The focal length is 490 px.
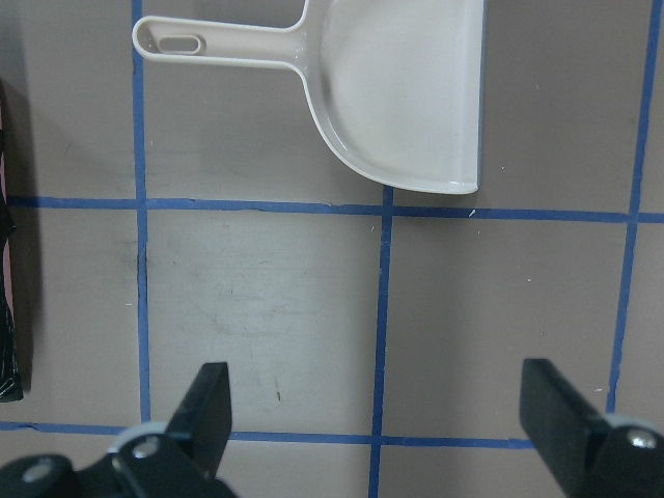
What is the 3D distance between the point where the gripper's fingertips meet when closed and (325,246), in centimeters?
32.1

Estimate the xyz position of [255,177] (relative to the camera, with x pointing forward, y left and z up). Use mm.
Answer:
(468, 82, 67)

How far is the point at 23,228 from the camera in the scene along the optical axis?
0.48m

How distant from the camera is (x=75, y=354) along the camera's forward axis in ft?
1.62

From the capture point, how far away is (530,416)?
5.40 inches

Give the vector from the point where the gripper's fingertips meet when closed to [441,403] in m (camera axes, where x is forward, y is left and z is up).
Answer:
(0.338, -0.092, -0.121)

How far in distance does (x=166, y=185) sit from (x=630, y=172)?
448 millimetres

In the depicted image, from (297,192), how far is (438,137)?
14.4 cm

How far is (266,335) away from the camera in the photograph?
1.604ft

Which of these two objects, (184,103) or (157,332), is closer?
(184,103)

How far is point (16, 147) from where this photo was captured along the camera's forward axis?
465mm

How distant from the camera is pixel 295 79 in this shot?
45.7cm

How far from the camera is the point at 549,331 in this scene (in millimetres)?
487

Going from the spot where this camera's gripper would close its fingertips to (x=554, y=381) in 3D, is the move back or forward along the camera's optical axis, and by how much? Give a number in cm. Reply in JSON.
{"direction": "back", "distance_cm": 3.4}

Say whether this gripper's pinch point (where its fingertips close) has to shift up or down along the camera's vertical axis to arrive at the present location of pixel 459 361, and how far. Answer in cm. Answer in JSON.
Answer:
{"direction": "down", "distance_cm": 7.7}

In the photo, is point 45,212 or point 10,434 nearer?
point 45,212

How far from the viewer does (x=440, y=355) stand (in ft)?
1.61

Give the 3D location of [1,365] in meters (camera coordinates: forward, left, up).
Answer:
(0.461, 0.323, -0.113)

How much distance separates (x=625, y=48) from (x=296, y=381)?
450 mm

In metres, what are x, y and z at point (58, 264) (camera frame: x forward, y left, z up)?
(0.480, 0.280, -0.016)

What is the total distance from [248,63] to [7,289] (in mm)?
321

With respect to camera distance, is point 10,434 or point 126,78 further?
point 10,434

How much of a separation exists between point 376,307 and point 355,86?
214mm

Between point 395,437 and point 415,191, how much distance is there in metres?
0.25

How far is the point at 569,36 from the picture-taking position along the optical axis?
1.476 ft
